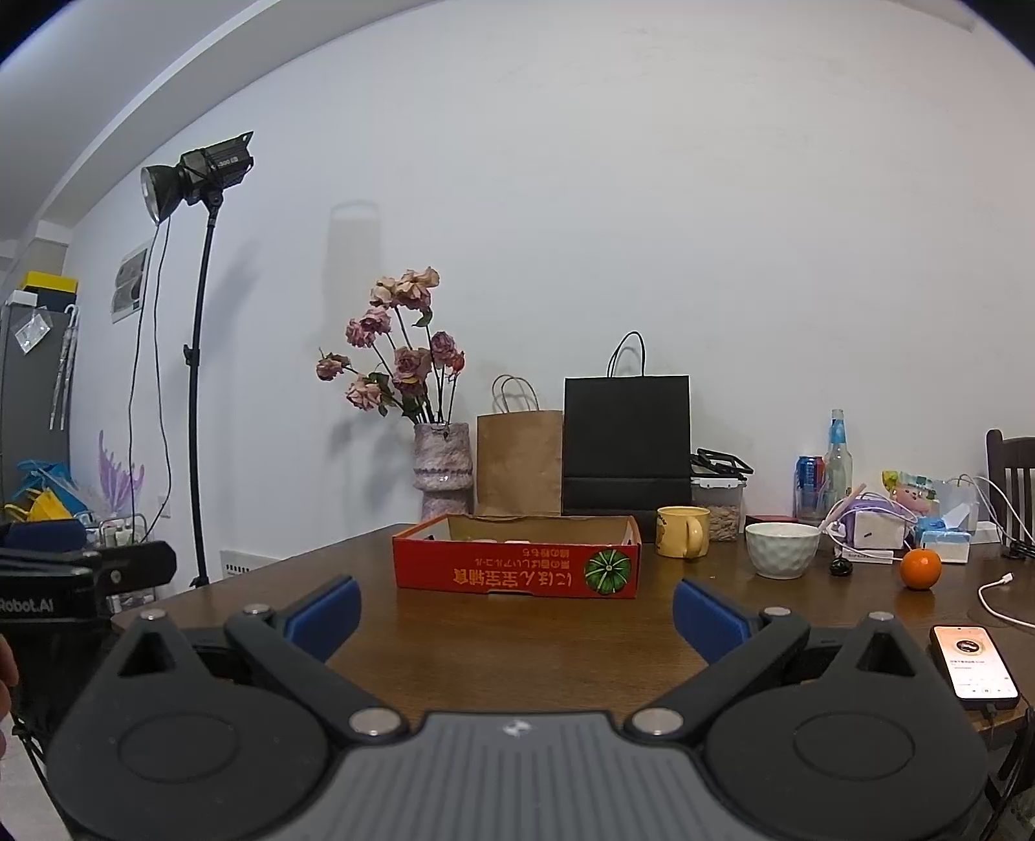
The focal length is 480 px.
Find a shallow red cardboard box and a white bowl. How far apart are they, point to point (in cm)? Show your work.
Shallow red cardboard box: at (461, 553), depth: about 62.0 cm
White bowl: at (781, 550), depth: about 59.9 cm
Difference in the image plane: about 44.4 cm
Depth difference = 62.0 - 59.9 = 2.1 cm
Total distance = sqrt(difference in the image plane^2 + depth difference^2) = sqrt(44.4^2 + 2.1^2) = 44.4 cm
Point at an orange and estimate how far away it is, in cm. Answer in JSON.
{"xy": [922, 565], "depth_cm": 47.1}
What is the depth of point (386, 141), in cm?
117.4
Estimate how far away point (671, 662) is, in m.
0.40
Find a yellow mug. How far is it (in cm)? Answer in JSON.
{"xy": [680, 524], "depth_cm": 77.6}
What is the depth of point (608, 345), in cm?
103.8
